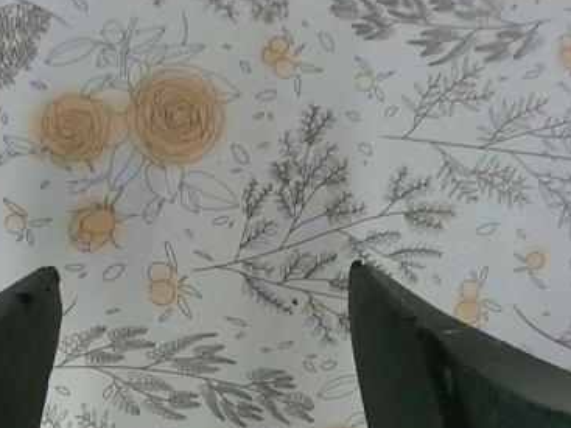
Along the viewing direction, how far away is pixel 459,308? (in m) That's 0.286 m.
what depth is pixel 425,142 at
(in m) That's 0.282 m.
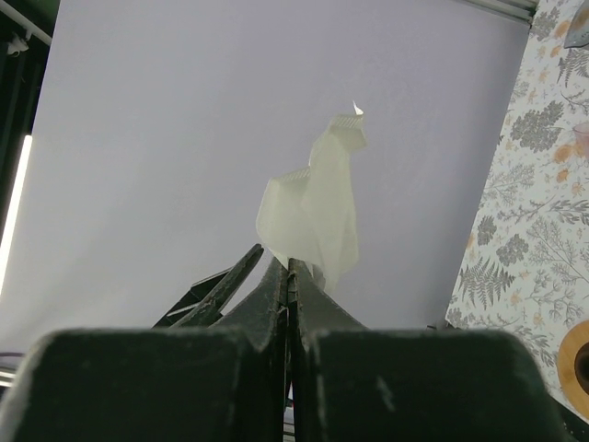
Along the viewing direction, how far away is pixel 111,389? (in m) That's 0.031 m.
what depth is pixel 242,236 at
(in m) That's 0.775 m.
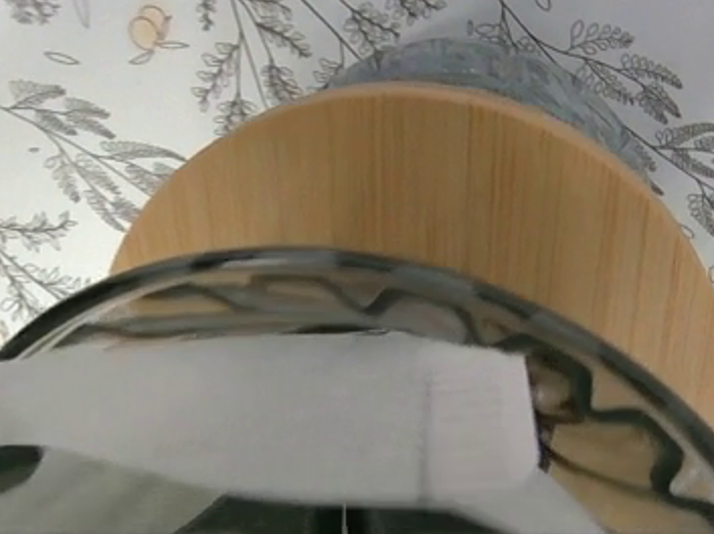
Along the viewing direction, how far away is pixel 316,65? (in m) That's 0.234 m.
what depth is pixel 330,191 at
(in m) That's 0.134 m.
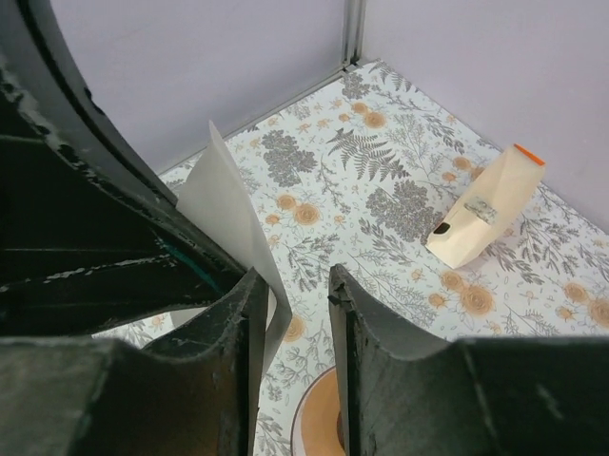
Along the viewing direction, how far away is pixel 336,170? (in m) That's 0.641 m.
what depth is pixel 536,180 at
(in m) That's 0.467 m.
